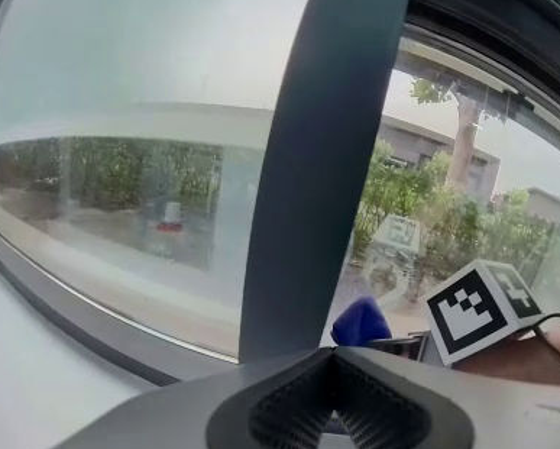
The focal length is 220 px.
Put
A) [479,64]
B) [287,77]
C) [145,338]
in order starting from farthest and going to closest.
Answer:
[145,338] → [479,64] → [287,77]

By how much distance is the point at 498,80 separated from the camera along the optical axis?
0.198 metres

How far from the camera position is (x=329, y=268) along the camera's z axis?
6.39 inches

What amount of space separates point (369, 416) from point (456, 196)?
0.371 m

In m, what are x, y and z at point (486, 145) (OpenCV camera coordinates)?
(0.335, -0.146, 0.255)

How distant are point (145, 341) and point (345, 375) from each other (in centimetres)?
40.4

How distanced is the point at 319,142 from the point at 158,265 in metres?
0.395

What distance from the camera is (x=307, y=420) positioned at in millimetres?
76

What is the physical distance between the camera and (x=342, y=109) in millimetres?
140

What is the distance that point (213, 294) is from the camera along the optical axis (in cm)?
38.9

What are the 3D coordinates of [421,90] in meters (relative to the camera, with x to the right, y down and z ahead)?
(0.199, -0.210, 0.258)

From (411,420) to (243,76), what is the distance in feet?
1.195

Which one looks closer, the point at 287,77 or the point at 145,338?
the point at 287,77

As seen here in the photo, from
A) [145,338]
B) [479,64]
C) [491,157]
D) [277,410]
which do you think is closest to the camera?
[277,410]

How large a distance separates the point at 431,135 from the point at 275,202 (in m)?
0.289

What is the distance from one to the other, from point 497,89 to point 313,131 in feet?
1.144

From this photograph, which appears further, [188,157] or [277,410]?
[188,157]

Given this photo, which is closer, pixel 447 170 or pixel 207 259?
pixel 447 170

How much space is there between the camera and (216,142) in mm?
315

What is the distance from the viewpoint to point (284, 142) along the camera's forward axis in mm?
154

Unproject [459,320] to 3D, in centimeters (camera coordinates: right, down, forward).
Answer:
(12.6, 6.9, 11.3)

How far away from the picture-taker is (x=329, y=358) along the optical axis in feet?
0.300

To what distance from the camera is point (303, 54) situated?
139mm
